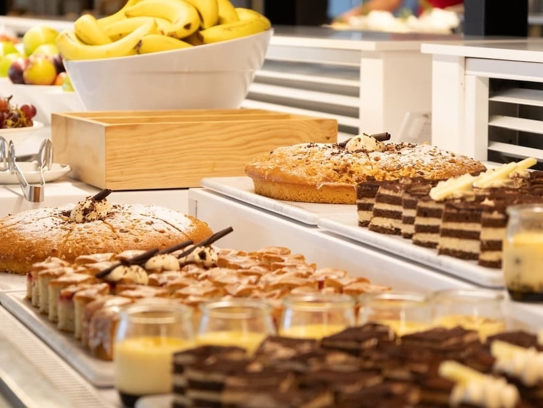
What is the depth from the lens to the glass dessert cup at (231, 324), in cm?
185.1
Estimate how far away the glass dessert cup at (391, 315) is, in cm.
193.0
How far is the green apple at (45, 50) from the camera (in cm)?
706.1
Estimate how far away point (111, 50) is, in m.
4.92
